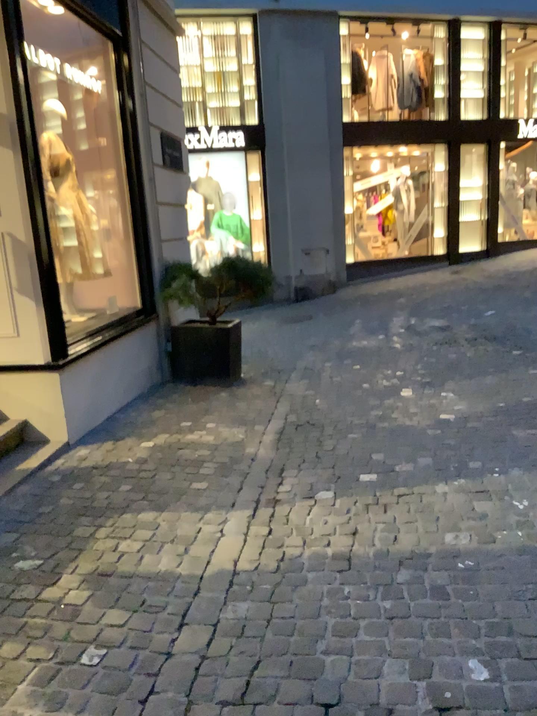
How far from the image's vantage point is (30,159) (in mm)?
3820

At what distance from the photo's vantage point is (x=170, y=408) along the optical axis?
4.91 m

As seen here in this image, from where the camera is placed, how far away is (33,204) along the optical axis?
152 inches

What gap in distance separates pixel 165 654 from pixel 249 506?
1.17m

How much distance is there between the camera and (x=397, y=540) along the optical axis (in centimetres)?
259

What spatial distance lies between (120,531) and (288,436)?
1.61 meters

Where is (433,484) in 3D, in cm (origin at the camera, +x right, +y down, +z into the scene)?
(87, 70, 311)

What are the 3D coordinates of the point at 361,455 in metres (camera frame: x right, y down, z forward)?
(0.57, 0.65, 3.66)

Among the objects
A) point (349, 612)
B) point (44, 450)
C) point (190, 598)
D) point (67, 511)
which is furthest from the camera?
point (44, 450)

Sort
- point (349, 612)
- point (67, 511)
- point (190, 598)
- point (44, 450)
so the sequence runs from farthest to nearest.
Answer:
point (44, 450)
point (67, 511)
point (190, 598)
point (349, 612)

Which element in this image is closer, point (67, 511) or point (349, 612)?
point (349, 612)

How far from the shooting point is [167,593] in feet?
7.73

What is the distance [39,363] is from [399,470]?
247cm

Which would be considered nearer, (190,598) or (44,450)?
(190,598)

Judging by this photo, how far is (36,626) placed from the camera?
215 cm

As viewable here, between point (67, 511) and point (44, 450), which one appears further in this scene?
point (44, 450)

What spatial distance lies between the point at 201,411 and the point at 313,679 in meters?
3.15

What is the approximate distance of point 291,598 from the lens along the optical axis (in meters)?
2.26

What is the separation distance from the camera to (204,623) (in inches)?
84.9

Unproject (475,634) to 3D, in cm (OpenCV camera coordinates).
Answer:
(67, 92, 192)

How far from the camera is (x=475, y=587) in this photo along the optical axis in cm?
217

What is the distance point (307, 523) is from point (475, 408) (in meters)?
1.92

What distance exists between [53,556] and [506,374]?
3.80m
